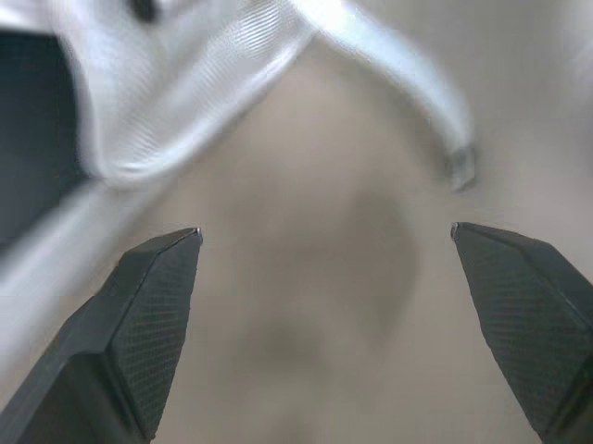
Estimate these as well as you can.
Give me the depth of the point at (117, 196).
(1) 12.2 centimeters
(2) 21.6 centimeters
1
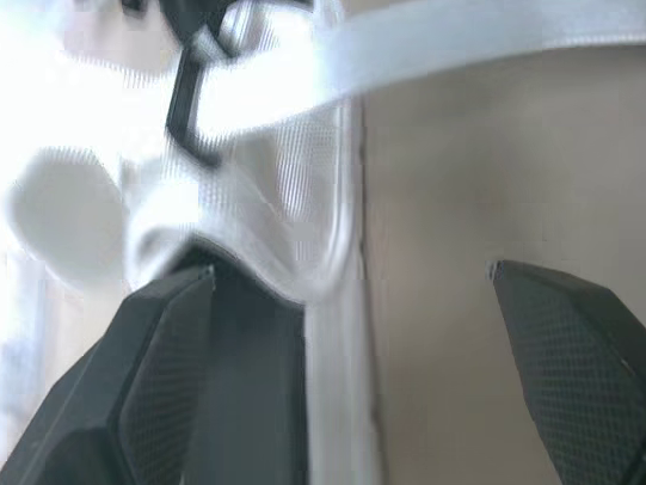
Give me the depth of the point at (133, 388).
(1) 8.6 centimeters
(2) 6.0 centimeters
2
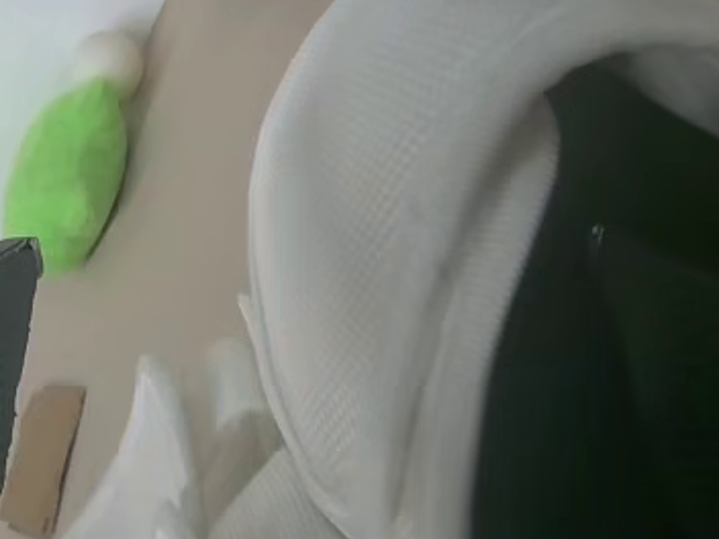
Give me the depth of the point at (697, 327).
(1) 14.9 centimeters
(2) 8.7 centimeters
2
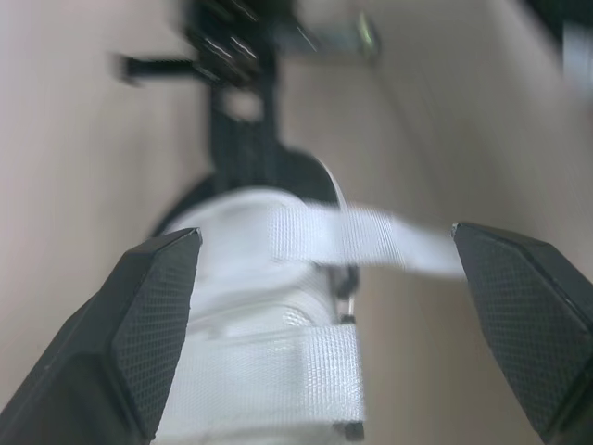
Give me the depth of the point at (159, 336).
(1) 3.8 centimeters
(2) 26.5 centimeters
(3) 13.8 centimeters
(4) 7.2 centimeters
4
